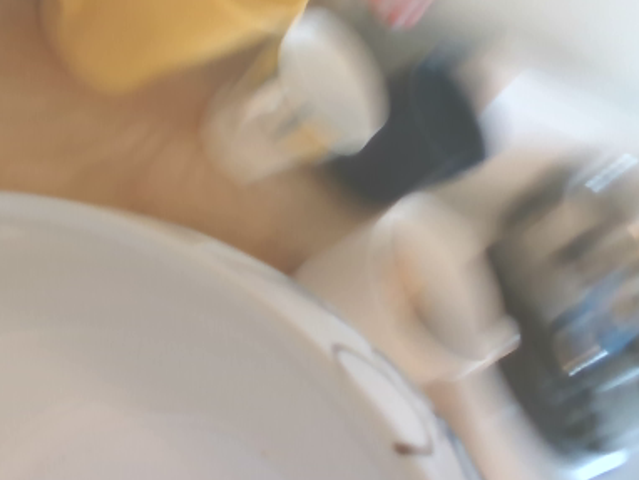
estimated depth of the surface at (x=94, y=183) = 20 inches
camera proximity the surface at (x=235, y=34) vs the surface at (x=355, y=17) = the surface at (x=235, y=34)
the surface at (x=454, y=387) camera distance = 26 inches
